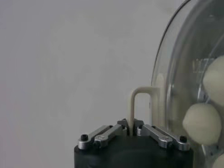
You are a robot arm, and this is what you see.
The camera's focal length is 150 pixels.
Prompt: How much distance separates the camera from the point at [84, 29], in inches? Digits only.
Response: 21.2

Prompt: Compute the norm of the vector from the point at [82, 35] to the point at [139, 109]. Use inches. Digits only.
Response: 12.8

Prompt: The point at [84, 29] to the point at [25, 83], how far, in inches? Digits only.
Response: 11.0

Prompt: What's the depth of the point at [20, 98] in this frame, in inches? Digits only.
Response: 21.4

Prompt: How far does the point at [25, 83] lie from the point of view of this shot, in inches? Digits only.
Response: 21.4

Prompt: what depth is the point at [158, 31] at
Use inches. Digits only.
Response: 20.4

Prompt: Compute the depth of the point at [139, 109] in camera coordinates. Use inches. Digits only.
Response: 20.2

Prompt: dist the point at [158, 31] to the point at [20, 98], in inches? Digits only.
Response: 21.0

